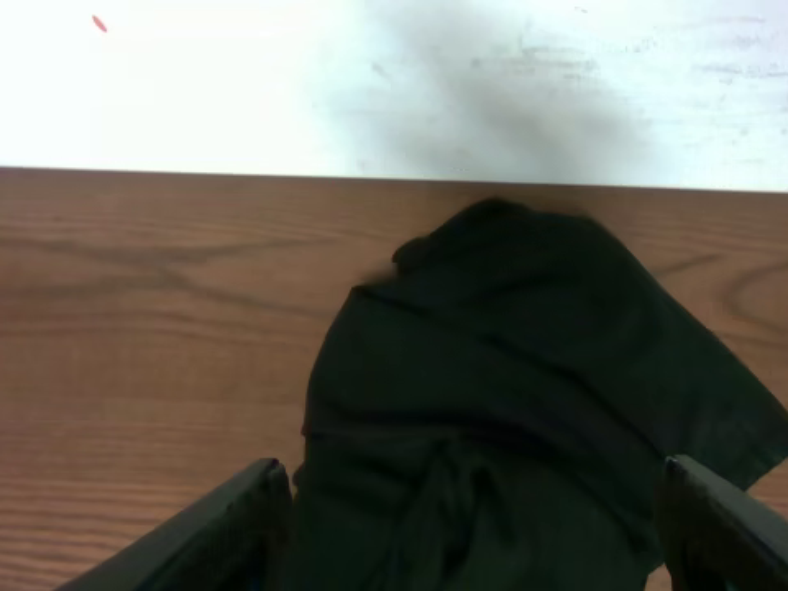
Input: Along the gripper's pointing direction, how far is the fingertip plane from the black cloth at pixel (519, 371)? No need to be exact.
Output: About 26 centimetres.
Input: Sideways, where's the black cloth at pixel (519, 371) compared to the fingertips? No need to be exact.
Output: Right: 3 centimetres.
